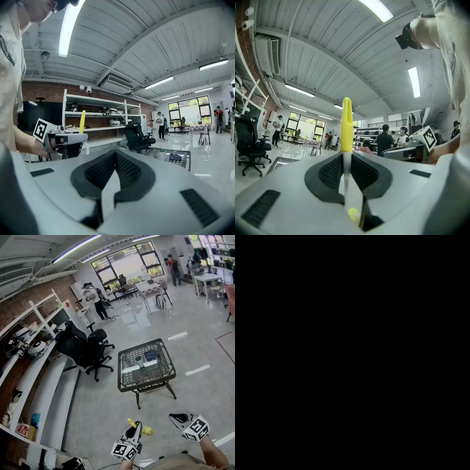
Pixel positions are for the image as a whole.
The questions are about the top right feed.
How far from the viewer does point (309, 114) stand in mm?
5148

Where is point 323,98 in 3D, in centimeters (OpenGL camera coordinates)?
(-134.5, 87.0, -297.9)

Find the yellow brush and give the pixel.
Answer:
(346, 121)

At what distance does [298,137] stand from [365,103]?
5028mm

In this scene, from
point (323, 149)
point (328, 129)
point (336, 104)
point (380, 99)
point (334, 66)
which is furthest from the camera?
point (328, 129)

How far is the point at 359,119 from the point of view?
5223mm

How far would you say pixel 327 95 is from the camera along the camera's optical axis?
3.01 meters

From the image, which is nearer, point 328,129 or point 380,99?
point 380,99

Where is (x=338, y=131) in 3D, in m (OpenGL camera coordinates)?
(-1.280, -1.257, -6.009)

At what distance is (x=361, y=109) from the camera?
13.400 feet

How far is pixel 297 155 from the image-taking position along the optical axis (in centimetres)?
237.5

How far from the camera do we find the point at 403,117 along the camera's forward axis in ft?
22.25

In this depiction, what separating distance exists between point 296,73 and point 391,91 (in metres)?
3.50

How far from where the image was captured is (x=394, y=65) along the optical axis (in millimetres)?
1402

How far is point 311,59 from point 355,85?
1622 mm

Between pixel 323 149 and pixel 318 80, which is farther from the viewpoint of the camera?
pixel 323 149

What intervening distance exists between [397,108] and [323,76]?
3.79 meters

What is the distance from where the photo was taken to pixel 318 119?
5.37 meters
